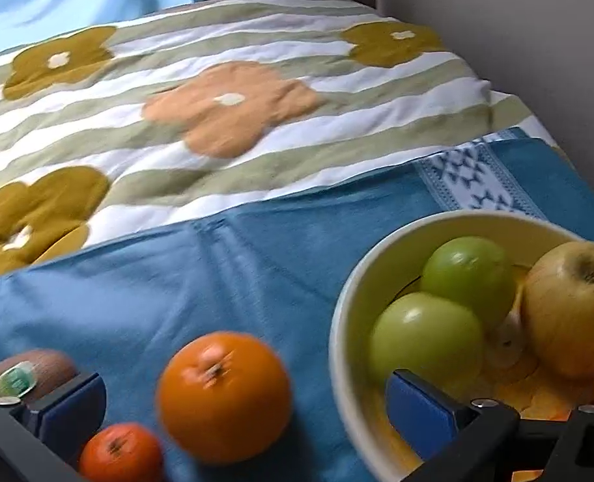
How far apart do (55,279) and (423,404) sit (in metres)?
0.26

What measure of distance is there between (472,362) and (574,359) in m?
0.07

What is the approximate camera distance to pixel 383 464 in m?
0.18

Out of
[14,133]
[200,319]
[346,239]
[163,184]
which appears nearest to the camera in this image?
[200,319]

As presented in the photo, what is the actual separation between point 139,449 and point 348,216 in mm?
209

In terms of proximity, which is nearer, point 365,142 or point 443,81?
point 365,142

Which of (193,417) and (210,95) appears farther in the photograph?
(210,95)

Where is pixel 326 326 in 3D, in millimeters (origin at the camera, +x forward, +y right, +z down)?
(272, 17, 48)

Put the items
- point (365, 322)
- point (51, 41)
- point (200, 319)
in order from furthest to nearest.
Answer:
point (51, 41) > point (200, 319) > point (365, 322)

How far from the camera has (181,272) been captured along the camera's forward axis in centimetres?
29.9

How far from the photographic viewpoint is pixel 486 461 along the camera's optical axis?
0.08 metres

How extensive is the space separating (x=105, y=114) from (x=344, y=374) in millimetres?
735

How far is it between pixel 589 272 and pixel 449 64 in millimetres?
725

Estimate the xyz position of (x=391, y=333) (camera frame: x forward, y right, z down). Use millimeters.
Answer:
(214, 43, 41)

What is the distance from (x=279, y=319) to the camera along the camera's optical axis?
0.28 metres

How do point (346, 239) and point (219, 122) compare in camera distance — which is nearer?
point (346, 239)

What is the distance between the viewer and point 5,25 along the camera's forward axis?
1185 millimetres

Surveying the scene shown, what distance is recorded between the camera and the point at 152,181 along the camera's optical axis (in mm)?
665

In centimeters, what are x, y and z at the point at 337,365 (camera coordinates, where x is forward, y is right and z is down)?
(21.6, 1.9, 5.6)

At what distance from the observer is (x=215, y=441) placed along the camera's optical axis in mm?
195

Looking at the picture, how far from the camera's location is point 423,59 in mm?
873

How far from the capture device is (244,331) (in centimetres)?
27.0

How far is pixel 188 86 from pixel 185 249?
24.27 inches
